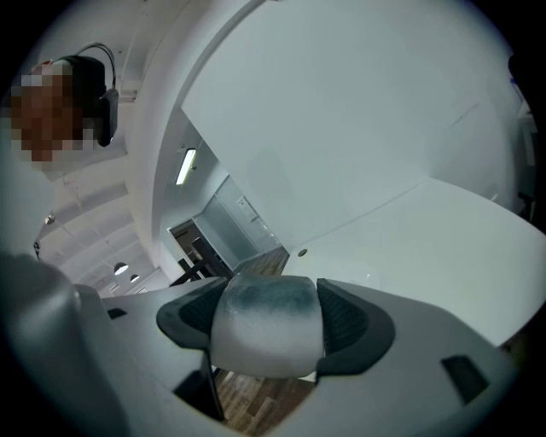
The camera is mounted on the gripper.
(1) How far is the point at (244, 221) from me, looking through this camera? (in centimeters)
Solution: Roughly 405.9 centimeters.
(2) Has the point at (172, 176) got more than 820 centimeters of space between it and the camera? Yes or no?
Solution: no
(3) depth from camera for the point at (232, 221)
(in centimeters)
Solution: Approximately 427.1 centimeters.
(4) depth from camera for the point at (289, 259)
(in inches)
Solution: Close to 28.3 inches.
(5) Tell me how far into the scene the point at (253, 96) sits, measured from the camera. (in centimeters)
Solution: Maybe 55.0 centimeters.
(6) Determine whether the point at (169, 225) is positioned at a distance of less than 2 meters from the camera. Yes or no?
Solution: no
